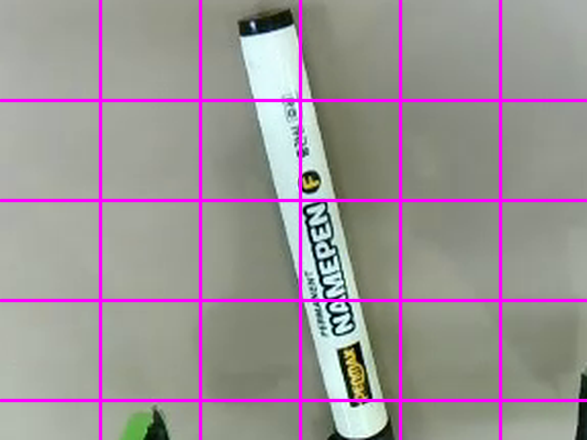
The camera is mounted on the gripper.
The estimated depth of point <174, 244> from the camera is 15.0 centimeters.
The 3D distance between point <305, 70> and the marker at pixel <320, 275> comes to 3.8 centimeters.
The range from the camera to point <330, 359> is 14.7 centimeters.
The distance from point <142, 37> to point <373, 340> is 7.8 centimeters.
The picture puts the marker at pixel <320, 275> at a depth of 14.0 centimeters.
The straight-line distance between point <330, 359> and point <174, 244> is 3.9 centimeters.
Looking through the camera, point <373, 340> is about 15.6 centimeters away.
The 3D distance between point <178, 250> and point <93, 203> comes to 2.0 centimeters.
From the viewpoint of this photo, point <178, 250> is 15.1 centimeters away.
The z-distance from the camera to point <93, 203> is 14.9 centimeters.
